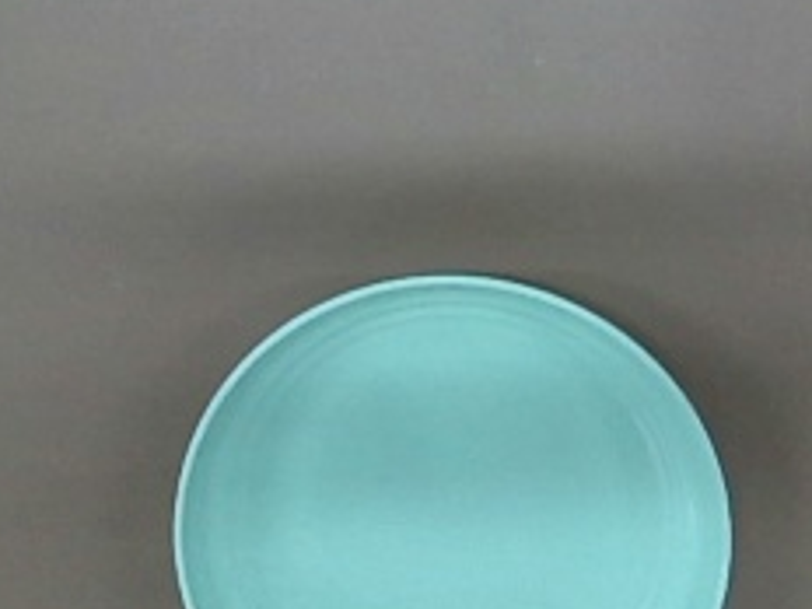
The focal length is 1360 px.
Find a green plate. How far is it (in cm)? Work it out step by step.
Pixel: (449, 509)
Endpoints: (176, 537), (729, 537)
Size in the image = 729 − 176 = 553 px
True size ≈ 19.7 cm
Depth = focal length × true size / size in the image = 1360 × 19.7 / 553 = 48.4 cm
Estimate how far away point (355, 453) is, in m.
0.498
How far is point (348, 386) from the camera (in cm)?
49.3
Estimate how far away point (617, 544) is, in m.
0.498
